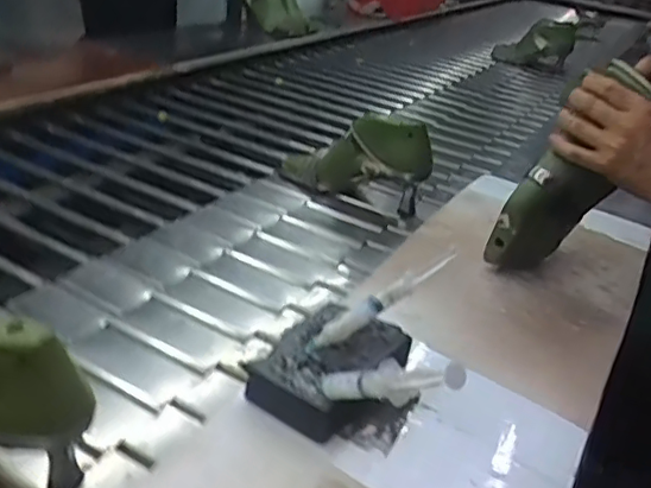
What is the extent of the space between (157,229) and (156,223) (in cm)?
1.8

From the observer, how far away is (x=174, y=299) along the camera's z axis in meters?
0.737

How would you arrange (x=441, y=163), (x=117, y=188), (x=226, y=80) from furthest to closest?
(x=226, y=80), (x=441, y=163), (x=117, y=188)

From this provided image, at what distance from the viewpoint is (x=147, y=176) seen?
1.009 metres

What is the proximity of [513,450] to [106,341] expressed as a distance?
0.390m

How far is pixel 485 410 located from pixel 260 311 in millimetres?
279

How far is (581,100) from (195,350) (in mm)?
465

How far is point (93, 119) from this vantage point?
121.2 cm

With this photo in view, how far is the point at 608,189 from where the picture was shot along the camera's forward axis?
0.697 meters

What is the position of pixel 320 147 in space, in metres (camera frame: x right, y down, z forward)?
(-0.010, -0.171, 1.205)

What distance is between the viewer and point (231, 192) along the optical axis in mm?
1007

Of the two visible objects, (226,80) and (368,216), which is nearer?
(368,216)

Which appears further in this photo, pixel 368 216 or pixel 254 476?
pixel 368 216

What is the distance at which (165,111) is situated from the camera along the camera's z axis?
51.29 inches

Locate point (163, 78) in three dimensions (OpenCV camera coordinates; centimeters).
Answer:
(-35.0, -35.6, 146.3)

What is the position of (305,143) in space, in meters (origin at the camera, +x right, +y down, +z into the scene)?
(-0.035, -0.181, 1.214)

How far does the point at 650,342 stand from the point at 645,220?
17.8cm

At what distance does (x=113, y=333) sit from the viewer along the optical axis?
0.677 metres

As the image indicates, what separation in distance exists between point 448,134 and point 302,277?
722mm

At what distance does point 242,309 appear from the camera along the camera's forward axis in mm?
741

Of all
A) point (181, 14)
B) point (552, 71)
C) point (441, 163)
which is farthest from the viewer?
point (181, 14)

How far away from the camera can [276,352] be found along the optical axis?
0.527 metres

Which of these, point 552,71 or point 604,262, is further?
point 552,71
